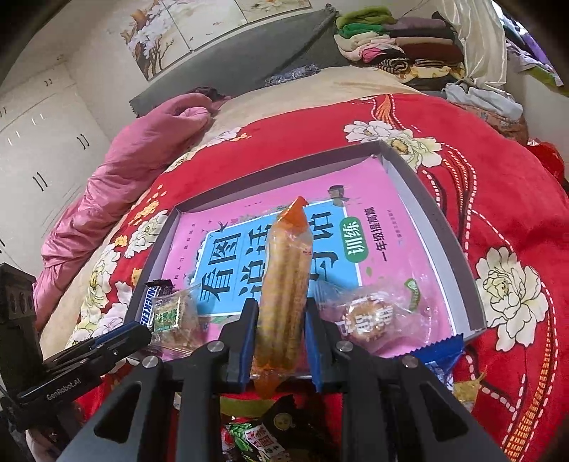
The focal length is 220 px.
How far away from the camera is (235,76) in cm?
142.5

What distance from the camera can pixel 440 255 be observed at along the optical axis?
0.129 metres

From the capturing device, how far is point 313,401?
10.5 centimetres

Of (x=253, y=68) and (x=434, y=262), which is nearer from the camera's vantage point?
(x=434, y=262)

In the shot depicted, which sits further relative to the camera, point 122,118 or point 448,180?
point 122,118

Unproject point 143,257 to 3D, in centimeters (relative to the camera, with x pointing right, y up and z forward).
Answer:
(-20.2, -1.3, 27.2)

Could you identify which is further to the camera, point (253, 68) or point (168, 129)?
point (253, 68)

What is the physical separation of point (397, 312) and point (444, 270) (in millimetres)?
61

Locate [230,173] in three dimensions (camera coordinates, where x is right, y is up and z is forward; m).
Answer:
(-0.091, 0.131, 0.361)

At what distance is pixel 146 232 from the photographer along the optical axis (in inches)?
12.43

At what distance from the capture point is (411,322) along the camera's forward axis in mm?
100

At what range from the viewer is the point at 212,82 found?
4.780 feet

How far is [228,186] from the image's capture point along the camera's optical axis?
0.915 ft

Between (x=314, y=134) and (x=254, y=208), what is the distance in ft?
0.666

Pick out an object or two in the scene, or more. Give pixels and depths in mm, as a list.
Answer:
- shallow grey cardboard tray (441, 227): 129 mm
- orange-wrapped long snack pack (285, 284): 99 mm

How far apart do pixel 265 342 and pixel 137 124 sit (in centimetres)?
85.5

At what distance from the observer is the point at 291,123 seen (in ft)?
1.408

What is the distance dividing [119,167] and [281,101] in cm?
62.9
